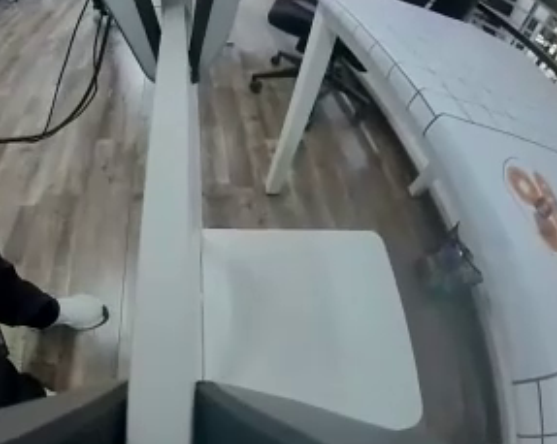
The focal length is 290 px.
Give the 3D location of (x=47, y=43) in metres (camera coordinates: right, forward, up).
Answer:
(-1.639, 1.601, 1.458)

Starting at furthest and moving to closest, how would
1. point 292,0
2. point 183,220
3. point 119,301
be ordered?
1. point 292,0
2. point 119,301
3. point 183,220

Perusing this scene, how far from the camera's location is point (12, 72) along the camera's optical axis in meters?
1.340

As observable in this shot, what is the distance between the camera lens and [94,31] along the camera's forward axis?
69.85 inches

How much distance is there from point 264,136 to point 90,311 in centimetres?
109.3

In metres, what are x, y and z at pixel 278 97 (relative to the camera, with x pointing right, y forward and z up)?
(0.024, 1.635, 0.692)

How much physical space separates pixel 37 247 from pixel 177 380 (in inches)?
43.56

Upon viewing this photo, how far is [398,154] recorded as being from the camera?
161.8 centimetres

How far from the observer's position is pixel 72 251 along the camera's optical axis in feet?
2.821

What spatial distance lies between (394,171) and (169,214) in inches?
61.60

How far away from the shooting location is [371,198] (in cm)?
137.0

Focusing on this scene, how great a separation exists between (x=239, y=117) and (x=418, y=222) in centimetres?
97.5

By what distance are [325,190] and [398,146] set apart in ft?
2.089

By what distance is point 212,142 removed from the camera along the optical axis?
1318 mm

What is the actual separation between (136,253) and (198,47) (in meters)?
0.888

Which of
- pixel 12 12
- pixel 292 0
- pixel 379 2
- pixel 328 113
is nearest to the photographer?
pixel 379 2

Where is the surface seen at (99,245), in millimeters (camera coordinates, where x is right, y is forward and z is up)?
(-624, 904, -79)

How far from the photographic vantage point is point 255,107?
1.536m

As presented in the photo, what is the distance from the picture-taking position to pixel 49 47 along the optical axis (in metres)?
1.571

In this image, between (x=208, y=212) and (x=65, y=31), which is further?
(x=65, y=31)

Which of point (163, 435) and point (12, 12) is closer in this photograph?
point (163, 435)

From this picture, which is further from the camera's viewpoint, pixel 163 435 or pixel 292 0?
pixel 292 0

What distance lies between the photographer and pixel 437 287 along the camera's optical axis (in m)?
1.166
